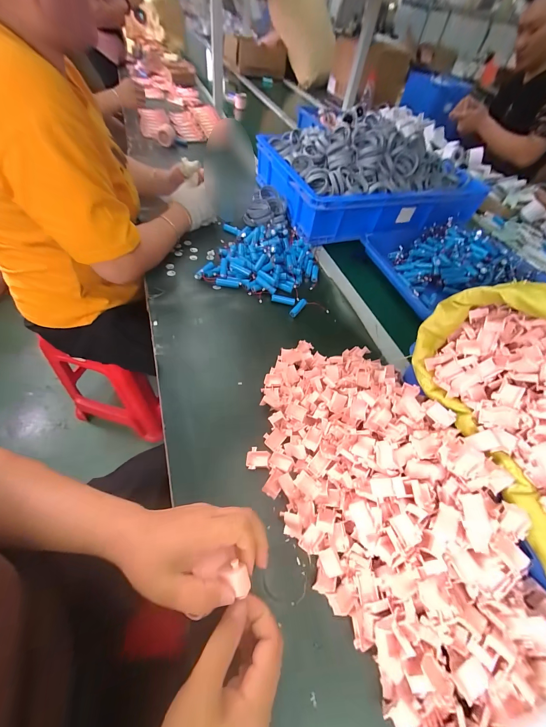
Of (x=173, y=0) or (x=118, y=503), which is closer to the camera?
(x=118, y=503)

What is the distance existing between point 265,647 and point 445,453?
0.255m

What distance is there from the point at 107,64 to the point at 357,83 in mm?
1410

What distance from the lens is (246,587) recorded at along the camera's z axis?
0.240 m

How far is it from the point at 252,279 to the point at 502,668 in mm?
631

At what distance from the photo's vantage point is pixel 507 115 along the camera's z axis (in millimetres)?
1269

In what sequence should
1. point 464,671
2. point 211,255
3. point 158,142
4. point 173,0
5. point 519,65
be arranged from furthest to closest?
1. point 173,0
2. point 519,65
3. point 158,142
4. point 211,255
5. point 464,671

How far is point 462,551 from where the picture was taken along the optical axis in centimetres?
27.9

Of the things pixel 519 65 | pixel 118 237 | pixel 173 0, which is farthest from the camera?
pixel 173 0

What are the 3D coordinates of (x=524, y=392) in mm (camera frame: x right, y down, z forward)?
(283, 33, 306)

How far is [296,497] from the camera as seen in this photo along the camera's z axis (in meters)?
0.349

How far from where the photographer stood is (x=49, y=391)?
121.8 centimetres

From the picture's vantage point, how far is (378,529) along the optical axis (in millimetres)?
307

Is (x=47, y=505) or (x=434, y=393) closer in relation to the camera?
(x=47, y=505)

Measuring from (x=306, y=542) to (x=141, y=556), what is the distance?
182mm

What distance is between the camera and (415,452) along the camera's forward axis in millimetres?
329

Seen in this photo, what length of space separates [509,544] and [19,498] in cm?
49.4

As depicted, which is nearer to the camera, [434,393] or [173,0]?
[434,393]

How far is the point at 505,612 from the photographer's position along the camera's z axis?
10.41 inches

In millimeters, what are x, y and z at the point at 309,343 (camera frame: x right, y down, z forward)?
(69, -37, 510)

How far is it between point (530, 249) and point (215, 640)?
1.217 m

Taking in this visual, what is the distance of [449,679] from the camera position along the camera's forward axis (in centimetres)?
25.8

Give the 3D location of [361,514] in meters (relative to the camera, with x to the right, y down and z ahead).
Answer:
(0.103, 0.176, 0.317)
